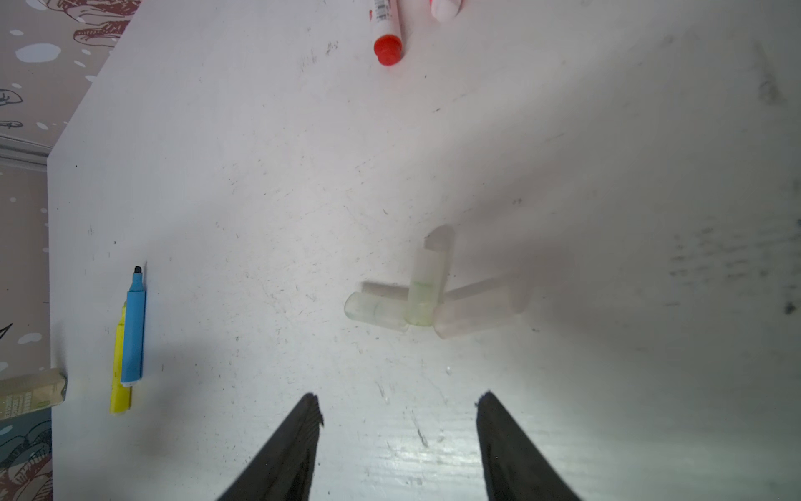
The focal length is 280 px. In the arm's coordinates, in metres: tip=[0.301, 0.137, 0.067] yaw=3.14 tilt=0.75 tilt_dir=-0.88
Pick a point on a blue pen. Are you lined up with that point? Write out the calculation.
Blue pen: at (134, 330)
Spot straight below the gripper: (452, 361)
Gap right in the picture ≈ -0.360 m
Gap up in the picture ≈ -0.018 m, after correcting for the viewing angle (in raw pixels, the point is above the landing spot)
Picture right, in the arm's axes = (cos(yaw), sin(yaw)) = (cos(3.14), sin(3.14)) = (-1.000, 0.002)
Picture up, in the arm's axes = (-sin(yaw), cos(yaw)) = (-0.002, -1.000)
Move = gap right × picture right + gap up × picture up = -0.360 × (-1.000, 0.002) + (-0.018) × (-0.002, -1.000) = (0.360, 0.017) m
New position = tip + move = (0.301, 0.137) + (0.360, 0.017) = (0.661, 0.154) m
Distance to move = √(0.360² + 0.017²) = 0.360 m
Lined up (within 0.02 m)? 0.360 ≥ 0.02, so no
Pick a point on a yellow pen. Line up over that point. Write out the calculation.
Yellow pen: at (117, 387)
Spot straight below the gripper: (452, 361)
Gap right in the picture ≈ -0.391 m
Gap up in the picture ≈ -0.079 m
Picture right, in the arm's axes = (cos(yaw), sin(yaw)) = (cos(3.14), sin(3.14)) = (-1.000, 0.002)
Picture up, in the arm's axes = (-sin(yaw), cos(yaw)) = (-0.002, -1.000)
Move = gap right × picture right + gap up × picture up = -0.391 × (-1.000, 0.002) + (-0.079) × (-0.002, -1.000) = (0.391, 0.078) m
New position = tip + move = (0.301, 0.137) + (0.391, 0.078) = (0.692, 0.215) m
Distance to move = √(0.391² + 0.078²) = 0.399 m
Lined up before the move (within 0.02 m)? 0.399 ≥ 0.02, so no
